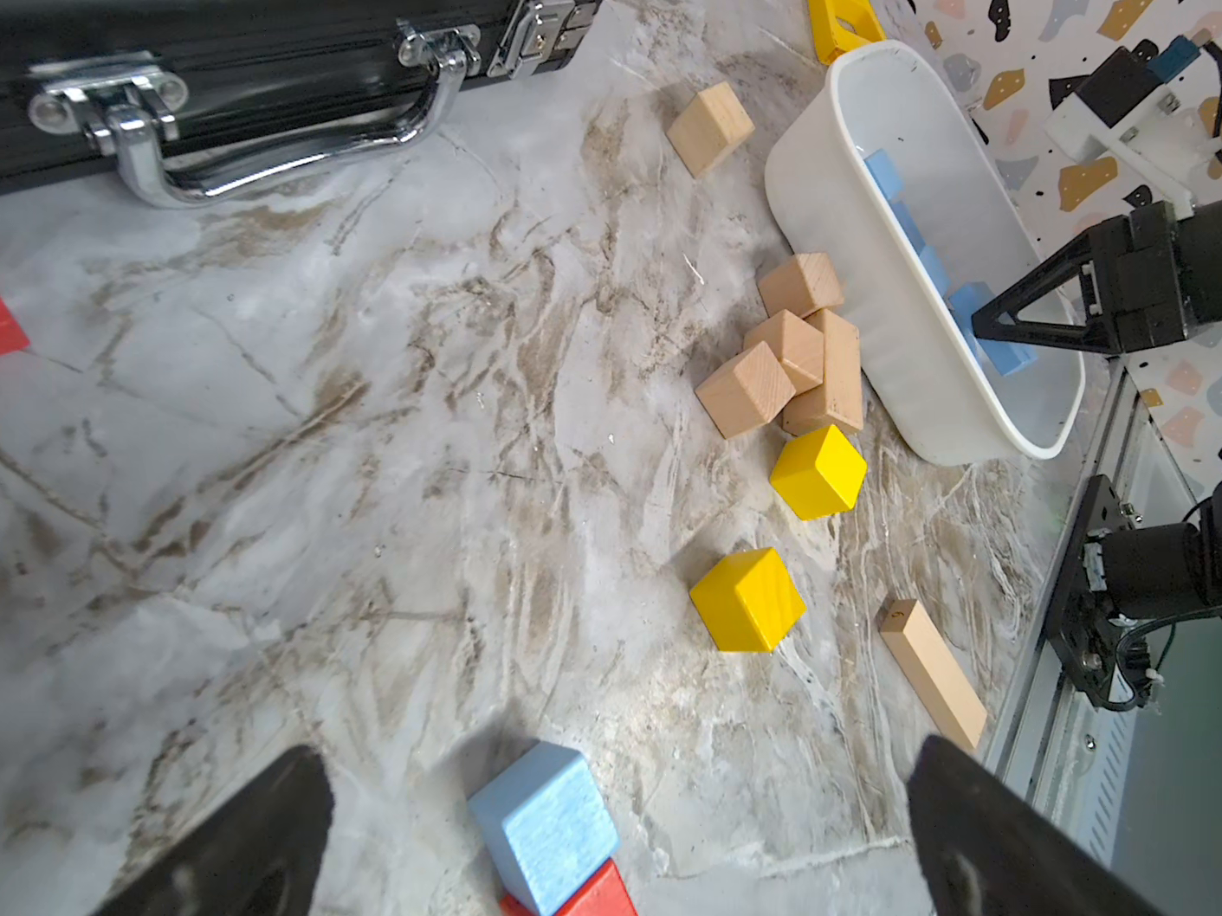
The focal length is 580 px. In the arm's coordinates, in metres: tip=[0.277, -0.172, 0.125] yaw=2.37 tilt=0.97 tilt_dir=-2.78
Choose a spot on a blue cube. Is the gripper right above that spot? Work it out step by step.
Blue cube: at (543, 816)
Going straight down, the gripper lands at: (432, 730)
Error right in the image ≈ 0.027 m
Error up in the image ≈ -0.021 m
Image right, in the arm's axes = (cos(yaw), sin(yaw)) = (cos(2.37), sin(2.37)) = (-0.717, 0.697)
Image up, in the arm's axes = (-sin(yaw), cos(yaw)) = (-0.697, -0.717)
Move = error right × image right + error up × image up = 0.027 × (-0.717, 0.697) + (-0.021) × (-0.697, -0.717) = (-0.005, 0.034) m
New position = tip + move = (0.277, -0.172) + (-0.005, 0.034) = (0.272, -0.138) m
Distance to move = √((-0.005)² + 0.034²) = 0.034 m
Lined up (within 0.02 m)? 0.034 ≥ 0.02, so no
